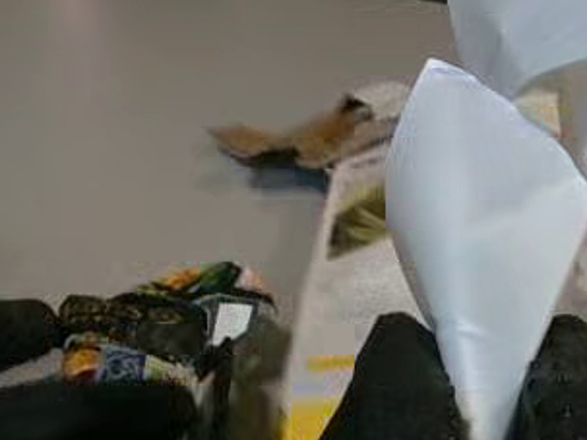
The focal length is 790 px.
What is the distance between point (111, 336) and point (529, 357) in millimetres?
176

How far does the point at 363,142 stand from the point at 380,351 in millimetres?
287

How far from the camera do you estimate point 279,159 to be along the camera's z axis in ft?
1.321

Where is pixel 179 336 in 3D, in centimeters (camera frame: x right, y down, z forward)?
(-3.3, 3.5, 24.2)

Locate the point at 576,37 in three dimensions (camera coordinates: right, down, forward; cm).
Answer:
(3.6, -2.3, 9.9)

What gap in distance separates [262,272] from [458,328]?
9.33 inches

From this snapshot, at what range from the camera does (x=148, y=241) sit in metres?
0.335

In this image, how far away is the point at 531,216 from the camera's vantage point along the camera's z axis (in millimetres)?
86

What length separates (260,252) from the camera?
12.86 inches

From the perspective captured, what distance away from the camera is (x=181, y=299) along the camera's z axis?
255 millimetres

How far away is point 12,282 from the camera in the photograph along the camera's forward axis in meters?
0.305

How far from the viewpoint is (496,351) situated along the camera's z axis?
77 millimetres

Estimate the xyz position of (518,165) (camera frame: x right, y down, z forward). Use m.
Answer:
(0.026, -0.006, 0.090)

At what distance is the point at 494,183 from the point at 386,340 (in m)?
0.025

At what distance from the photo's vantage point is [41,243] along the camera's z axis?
0.330 metres

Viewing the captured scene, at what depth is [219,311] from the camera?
25.1 cm

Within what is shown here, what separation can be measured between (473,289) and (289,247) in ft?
0.827
